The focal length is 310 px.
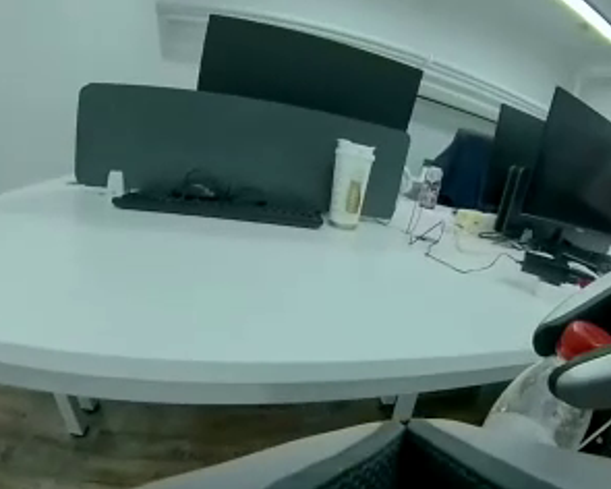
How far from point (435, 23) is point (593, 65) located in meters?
2.524

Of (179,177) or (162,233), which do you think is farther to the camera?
(179,177)

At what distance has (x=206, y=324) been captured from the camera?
30.4 centimetres

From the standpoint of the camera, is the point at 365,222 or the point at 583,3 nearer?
the point at 365,222

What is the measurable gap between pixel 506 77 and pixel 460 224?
3.582 meters

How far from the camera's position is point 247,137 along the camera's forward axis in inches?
29.31

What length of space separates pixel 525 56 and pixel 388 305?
4.572 metres

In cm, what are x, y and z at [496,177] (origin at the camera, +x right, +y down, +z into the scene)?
(67.5, -26.2, 98.7)

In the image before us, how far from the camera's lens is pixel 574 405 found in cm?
10.7

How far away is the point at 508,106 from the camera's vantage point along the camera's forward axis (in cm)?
91.6

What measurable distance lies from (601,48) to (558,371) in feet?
18.014

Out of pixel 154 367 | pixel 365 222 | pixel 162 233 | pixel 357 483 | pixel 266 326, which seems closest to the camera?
pixel 357 483

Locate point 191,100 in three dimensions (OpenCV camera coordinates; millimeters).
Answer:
(-270, -326, 710)

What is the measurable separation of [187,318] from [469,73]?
4026mm

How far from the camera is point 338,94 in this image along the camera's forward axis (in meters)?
0.854

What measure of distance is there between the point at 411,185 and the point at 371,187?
0.748 metres

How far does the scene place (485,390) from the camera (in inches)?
48.51

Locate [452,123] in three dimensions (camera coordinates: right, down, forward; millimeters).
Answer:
(1834, -1639, 3664)

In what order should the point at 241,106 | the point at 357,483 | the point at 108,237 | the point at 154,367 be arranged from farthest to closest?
1. the point at 241,106
2. the point at 108,237
3. the point at 154,367
4. the point at 357,483

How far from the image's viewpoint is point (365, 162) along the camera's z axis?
677 millimetres

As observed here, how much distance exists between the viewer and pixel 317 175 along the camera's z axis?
78.5 cm

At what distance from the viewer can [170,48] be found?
2984 millimetres

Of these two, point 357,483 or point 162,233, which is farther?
point 162,233
